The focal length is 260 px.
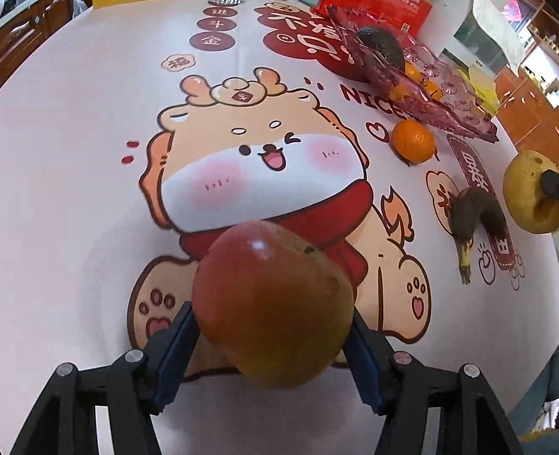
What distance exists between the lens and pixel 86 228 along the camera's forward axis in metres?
0.12

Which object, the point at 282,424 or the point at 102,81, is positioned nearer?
the point at 282,424

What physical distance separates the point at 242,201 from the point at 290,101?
12.1 centimetres

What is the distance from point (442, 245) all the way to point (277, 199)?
0.518 ft

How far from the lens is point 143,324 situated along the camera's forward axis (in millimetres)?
113

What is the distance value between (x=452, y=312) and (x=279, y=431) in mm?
167

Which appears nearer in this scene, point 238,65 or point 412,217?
point 412,217

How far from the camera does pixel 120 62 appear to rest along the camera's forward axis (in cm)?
19.1

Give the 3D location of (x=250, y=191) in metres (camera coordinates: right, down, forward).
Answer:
(-0.018, -0.024, 0.164)

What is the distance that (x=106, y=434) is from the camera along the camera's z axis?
0.08m

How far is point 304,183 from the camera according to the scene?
0.18m

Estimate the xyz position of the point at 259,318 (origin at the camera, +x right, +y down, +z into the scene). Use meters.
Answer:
(-0.006, 0.029, 0.078)

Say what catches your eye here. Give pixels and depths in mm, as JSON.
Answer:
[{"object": "cartoon-printed tabletop", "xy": [59, 160], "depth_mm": 133}, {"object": "red apple", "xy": [273, 307], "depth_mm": 78}]

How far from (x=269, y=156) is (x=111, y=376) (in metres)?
0.16

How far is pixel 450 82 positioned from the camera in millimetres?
304

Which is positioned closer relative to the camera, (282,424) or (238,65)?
(282,424)

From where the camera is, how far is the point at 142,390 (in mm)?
57

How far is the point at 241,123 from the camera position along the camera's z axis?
18.7cm
